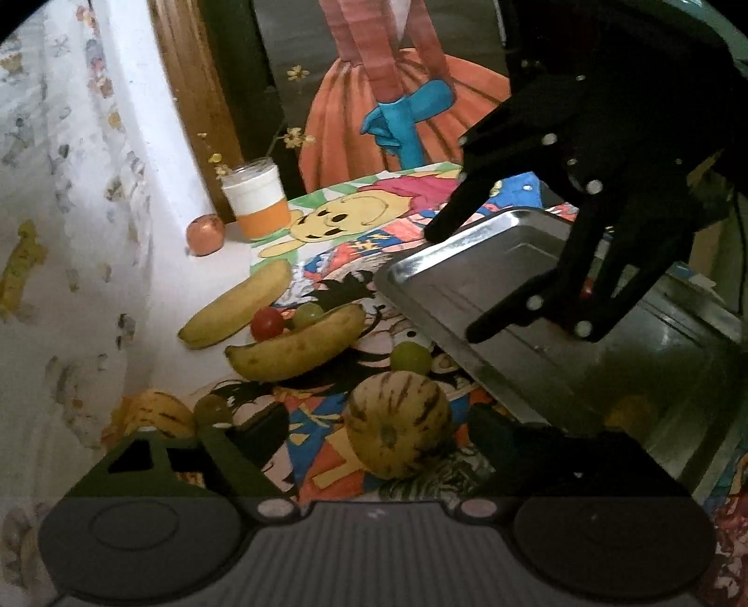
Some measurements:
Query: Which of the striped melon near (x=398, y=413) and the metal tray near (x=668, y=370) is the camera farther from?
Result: the metal tray
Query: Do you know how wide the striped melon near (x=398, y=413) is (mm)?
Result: 49 mm
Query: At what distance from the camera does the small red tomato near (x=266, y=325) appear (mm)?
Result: 271 mm
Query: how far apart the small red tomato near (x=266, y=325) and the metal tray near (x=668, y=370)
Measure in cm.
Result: 30.5 cm
